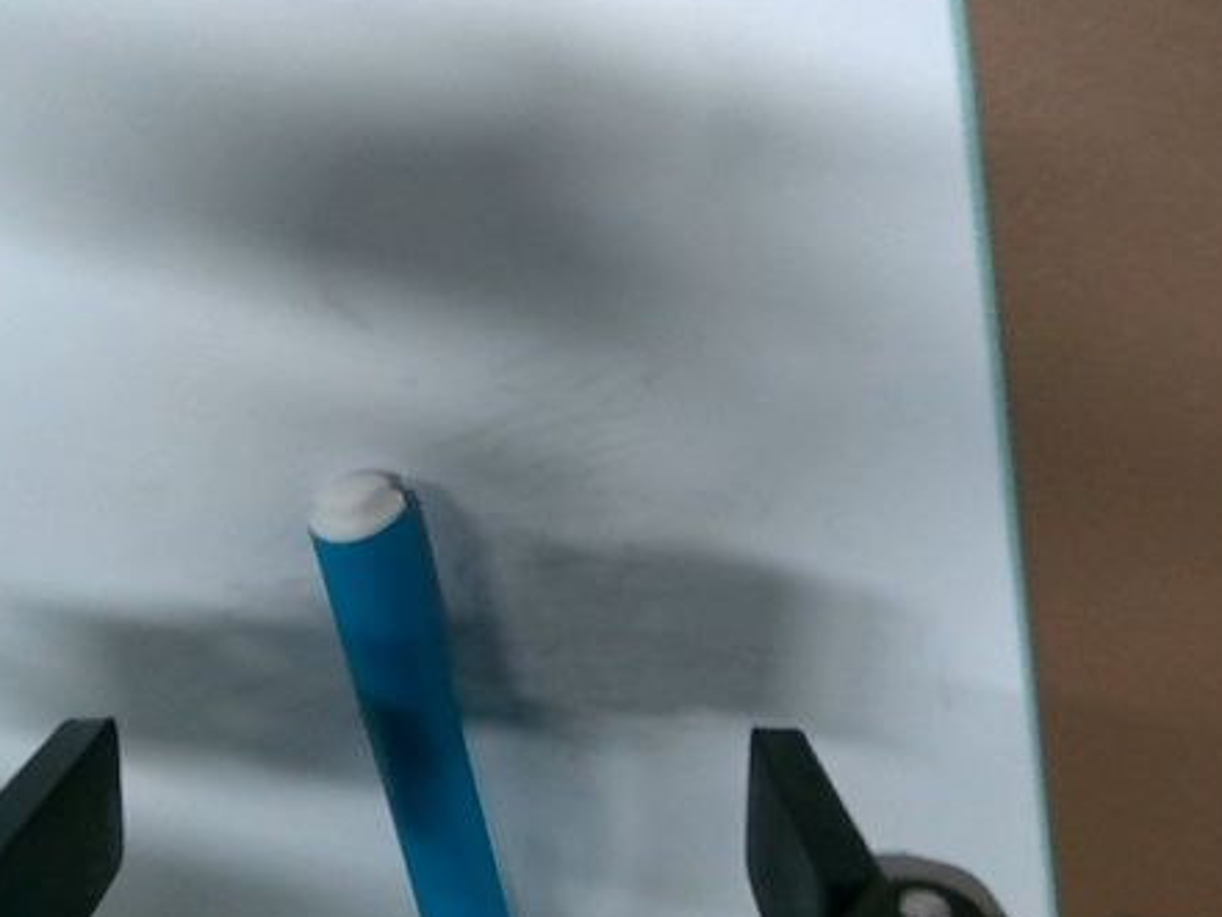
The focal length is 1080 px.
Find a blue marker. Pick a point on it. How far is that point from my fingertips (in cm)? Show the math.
Where the fingertips would meet: pixel (443, 752), depth ~ 16.4 cm
Blue marker: pixel (411, 732), depth ~ 17.4 cm
Ahead = object depth - fingertip depth = 17.4 - 16.4 = 1.0 cm
Right of the fingertips ~ -0.6 cm
Down from the fingertips ~ 0.1 cm
Total distance = sqrt(ahead**2 + right**2 + down**2) = sqrt(1.0**2 + (-0.6)**2 + 0.1**2) = 1.2 cm
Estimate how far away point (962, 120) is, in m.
0.160
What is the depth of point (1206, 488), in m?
0.178
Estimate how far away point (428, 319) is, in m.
0.168
